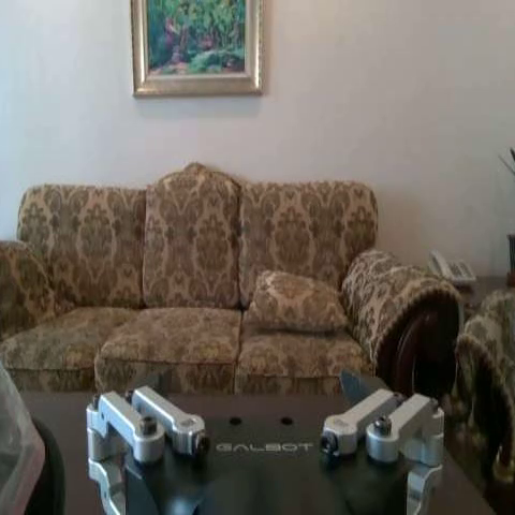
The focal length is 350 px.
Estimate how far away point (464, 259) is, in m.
2.154
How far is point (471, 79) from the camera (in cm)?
206.1
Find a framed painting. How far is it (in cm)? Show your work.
Location: (196, 47)
Edges: (133, 48), (262, 48)
Size in the image = 262 − 133 = 129 px
Actual size ≈ 78.5 cm
Distance from the camera = focal length × actual size / size in the image = 350 × 78.5 / 129 = 213.0 cm
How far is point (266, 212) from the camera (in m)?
1.905
